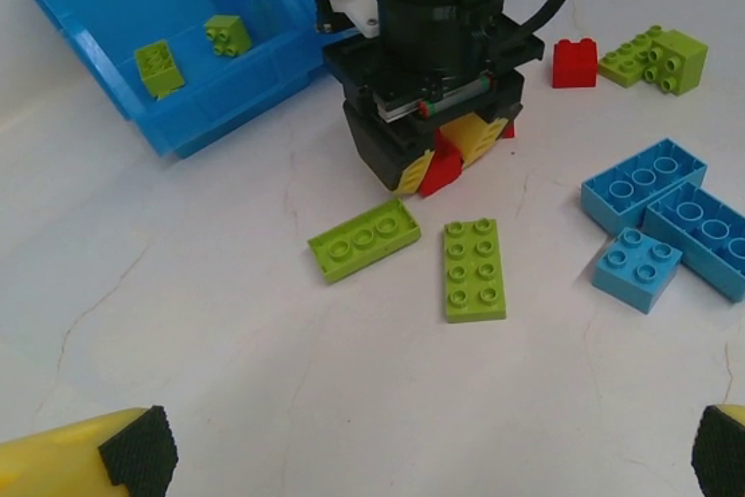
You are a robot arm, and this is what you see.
Question: If you covered the right half of this photo with your hand, would most of the red block at (576, 59) still be visible? Format: JSON
Answer: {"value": "no"}

Question: If this picture were rotated 90 degrees clockwise, which of the red block at (576, 59) or the green brick at (471, 250) would be further left? Format: JSON
Answer: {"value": "the green brick"}

Question: Suppose the picture is shown in a mirror. Does the red block at (576, 59) then appear on the left? Format: JSON
Answer: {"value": "yes"}

